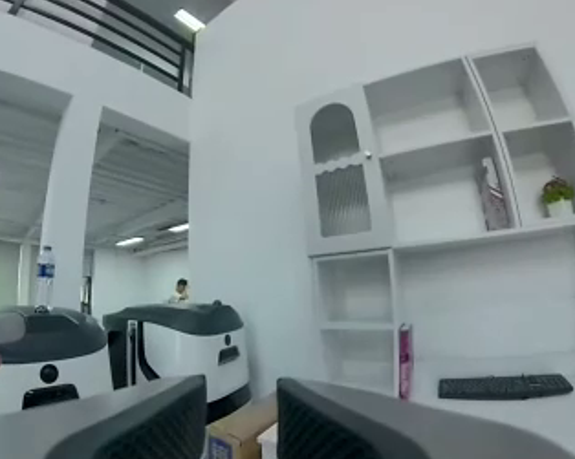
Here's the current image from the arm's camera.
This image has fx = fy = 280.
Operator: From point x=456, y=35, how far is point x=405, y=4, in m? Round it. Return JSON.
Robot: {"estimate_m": 0.4}
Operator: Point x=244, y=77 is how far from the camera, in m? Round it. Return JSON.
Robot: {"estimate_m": 1.9}
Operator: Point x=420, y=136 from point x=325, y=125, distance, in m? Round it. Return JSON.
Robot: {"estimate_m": 0.4}
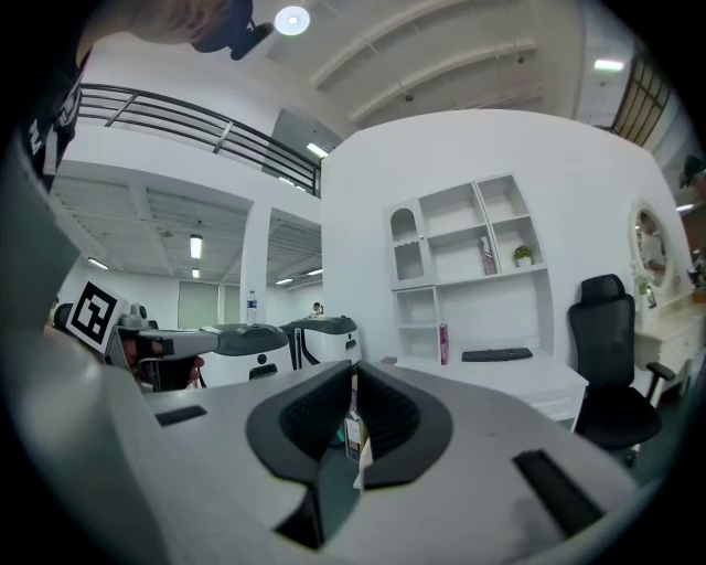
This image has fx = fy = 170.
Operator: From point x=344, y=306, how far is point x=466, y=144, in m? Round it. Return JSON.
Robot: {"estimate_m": 2.1}
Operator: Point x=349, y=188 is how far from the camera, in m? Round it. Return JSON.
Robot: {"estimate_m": 2.1}
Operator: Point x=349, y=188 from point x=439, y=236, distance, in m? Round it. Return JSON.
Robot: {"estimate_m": 1.5}
